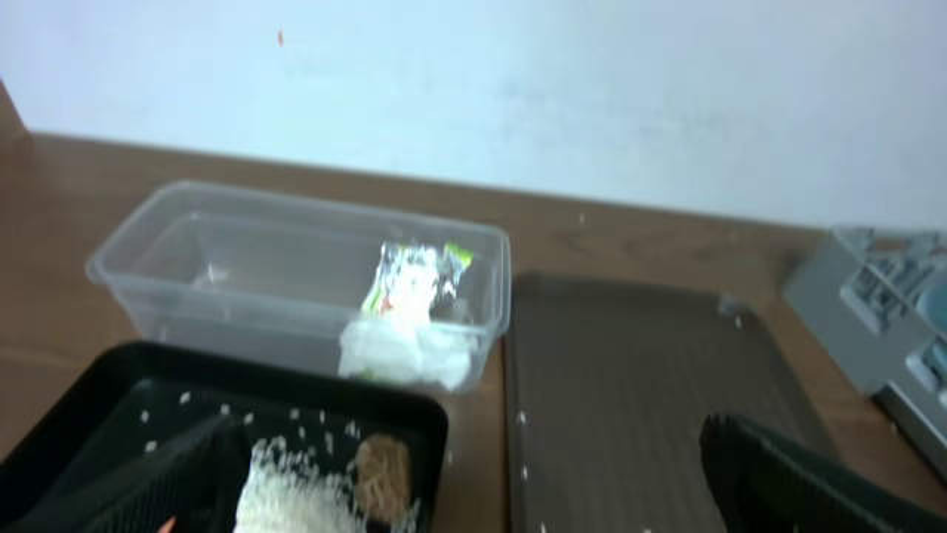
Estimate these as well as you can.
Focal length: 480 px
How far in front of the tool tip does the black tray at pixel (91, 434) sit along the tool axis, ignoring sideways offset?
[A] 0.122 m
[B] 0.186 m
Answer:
B
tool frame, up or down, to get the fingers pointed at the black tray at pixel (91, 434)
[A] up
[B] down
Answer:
B
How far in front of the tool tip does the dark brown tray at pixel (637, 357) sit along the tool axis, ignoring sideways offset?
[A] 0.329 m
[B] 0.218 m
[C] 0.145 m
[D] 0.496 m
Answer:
A
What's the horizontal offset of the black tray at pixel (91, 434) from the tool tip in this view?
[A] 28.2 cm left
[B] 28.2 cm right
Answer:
A
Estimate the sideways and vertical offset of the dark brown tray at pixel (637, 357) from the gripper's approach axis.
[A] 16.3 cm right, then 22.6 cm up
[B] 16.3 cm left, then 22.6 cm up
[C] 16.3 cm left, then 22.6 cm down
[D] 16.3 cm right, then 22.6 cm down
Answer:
D
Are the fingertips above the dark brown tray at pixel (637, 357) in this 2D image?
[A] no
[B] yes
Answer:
A
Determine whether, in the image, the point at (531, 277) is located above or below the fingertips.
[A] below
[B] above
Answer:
B
